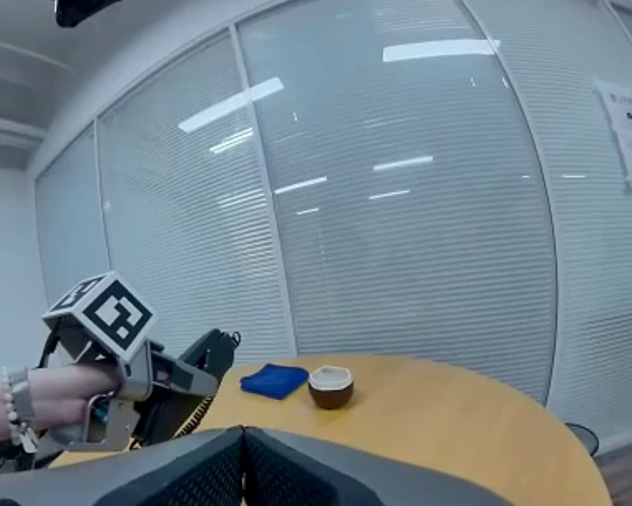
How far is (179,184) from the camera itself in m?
1.079

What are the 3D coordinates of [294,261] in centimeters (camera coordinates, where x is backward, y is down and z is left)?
(-98.0, 3.1, 8.2)

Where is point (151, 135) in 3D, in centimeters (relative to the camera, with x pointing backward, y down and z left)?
(-111.7, -66.7, 81.0)

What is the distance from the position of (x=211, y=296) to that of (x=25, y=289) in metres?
1.823

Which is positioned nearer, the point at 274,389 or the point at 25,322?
the point at 274,389

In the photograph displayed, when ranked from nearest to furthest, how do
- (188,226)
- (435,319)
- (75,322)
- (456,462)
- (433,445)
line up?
(75,322)
(456,462)
(433,445)
(435,319)
(188,226)

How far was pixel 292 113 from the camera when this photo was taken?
0.998 meters

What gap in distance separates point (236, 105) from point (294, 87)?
26.3 cm

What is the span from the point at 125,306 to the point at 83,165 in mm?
1817

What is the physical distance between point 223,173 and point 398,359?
980 millimetres

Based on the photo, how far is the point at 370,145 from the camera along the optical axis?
945mm

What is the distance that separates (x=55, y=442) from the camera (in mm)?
93

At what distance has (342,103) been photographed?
3.168 feet

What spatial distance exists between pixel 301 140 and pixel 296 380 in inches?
34.15

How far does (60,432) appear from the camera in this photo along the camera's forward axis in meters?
0.102

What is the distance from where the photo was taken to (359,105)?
95.6 cm

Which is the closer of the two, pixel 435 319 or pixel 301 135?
pixel 435 319

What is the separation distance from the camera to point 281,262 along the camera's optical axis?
0.988m

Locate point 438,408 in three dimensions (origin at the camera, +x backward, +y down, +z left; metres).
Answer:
(-0.423, 0.283, -0.254)

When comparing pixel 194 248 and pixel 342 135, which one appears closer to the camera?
pixel 342 135

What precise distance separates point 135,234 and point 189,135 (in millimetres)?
590

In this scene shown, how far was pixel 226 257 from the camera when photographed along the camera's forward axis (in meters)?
1.027

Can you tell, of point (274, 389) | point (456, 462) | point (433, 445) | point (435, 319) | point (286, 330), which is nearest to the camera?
point (456, 462)
